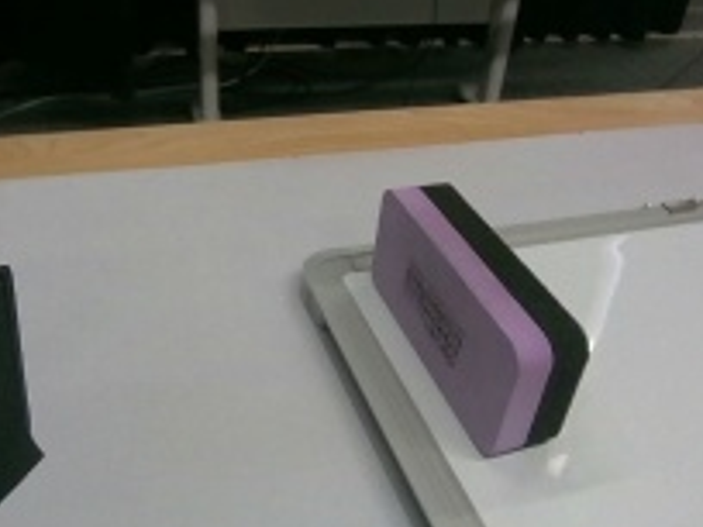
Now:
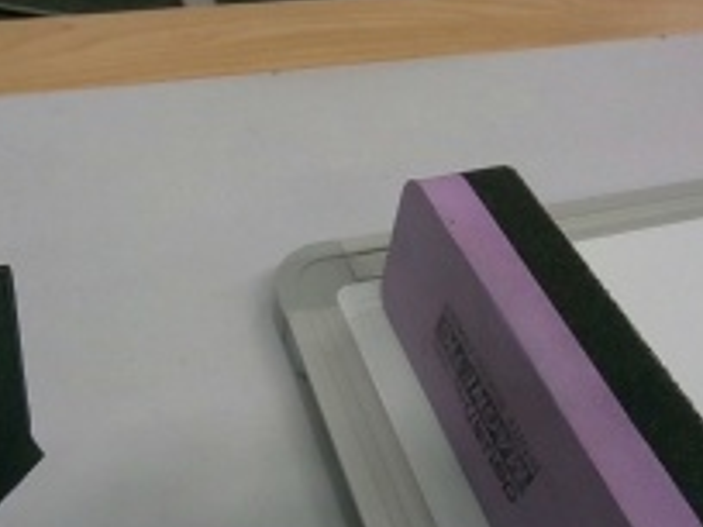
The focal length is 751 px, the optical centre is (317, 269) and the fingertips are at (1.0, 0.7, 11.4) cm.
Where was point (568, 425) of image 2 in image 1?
[475, 297]
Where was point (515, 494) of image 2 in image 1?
[453, 360]
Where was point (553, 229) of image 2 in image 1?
[472, 212]
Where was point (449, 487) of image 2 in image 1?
[418, 377]
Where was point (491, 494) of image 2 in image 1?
[440, 369]
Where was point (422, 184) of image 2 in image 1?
[394, 191]
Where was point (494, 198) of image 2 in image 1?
[439, 198]
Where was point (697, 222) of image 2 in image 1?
[593, 239]
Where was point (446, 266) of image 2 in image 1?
[409, 235]
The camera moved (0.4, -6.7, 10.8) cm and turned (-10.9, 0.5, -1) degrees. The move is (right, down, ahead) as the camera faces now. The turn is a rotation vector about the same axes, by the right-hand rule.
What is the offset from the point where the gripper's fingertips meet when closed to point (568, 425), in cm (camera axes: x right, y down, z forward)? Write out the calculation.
In image 1: (475, 297)
Lens distortion: small
With the camera's turn undone = (475, 297) rotated by (10.9, -0.5, 1) degrees = (471, 156)
Parallax in y = 156 - 425 = -269 px
Pixels from centre = 156 - 269 = -113 px
Depth = (focal length · move down - pixels from centre · move ahead) / parallax = (751 · (-6.7) - (-113) · 10.8) / (-269) = (-5031.7 - (-1220.4)) / (-269) = -3811.3 / (-269) = 14.2 cm
Right of the camera = (x - centre x) · depth / focal length = (568 - 317) · 14.2 / 751 = 4.7 cm
Down from the camera = (y - centre y) · depth / focal length = (425 - 269) · 14.2 / 751 = 2.9 cm
From the fingertips = (right, down, depth) - fingertips = (4.7, 2.9, 14.2) - (1.0, 0.7, 11.4) = (3.7, 2.2, 2.8) cm
Between the fingers? no
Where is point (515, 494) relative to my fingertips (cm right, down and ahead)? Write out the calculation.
In image 1: (453, 360)
Lens distortion: small
With the camera's turn undone = (453, 360) rotated by (10.9, -0.5, 1) degrees = (445, 219)
Parallax in y = 219 - 494 = -275 px
Pixels from centre = 219 - 269 = -50 px
Depth = (focal length · move down - pixels from centre · move ahead) / parallax = (751 · (-6.7) - (-50) · 10.8) / (-275) = (-5031.7 - (-540)) / (-275) = -4491.7 / (-275) = 16.3 cm
Right of the camera = (x - centre x) · depth / focal length = (515 - 317) · 16.3 / 751 = 4.3 cm
Down from the camera = (y - centre y) · depth / focal length = (494 - 269) · 16.3 / 751 = 4.9 cm
From the fingertips = (right, down, depth) - fingertips = (4.3, 4.9, 16.3) - (1.0, 0.7, 11.4) = (3.3, 4.2, 4.9) cm
Between the fingers? no
